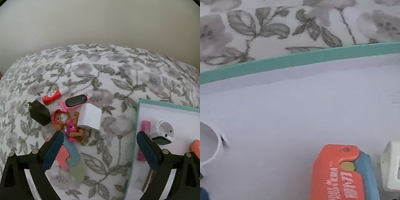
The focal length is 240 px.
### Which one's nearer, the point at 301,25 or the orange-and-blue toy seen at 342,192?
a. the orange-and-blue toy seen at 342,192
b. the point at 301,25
a

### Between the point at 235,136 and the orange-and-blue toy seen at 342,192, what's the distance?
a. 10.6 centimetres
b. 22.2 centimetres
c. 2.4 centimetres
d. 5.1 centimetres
a

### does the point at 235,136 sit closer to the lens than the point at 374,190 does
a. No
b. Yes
a

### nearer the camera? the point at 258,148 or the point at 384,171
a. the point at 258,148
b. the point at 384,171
b

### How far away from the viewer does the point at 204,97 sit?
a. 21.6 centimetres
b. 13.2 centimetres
a

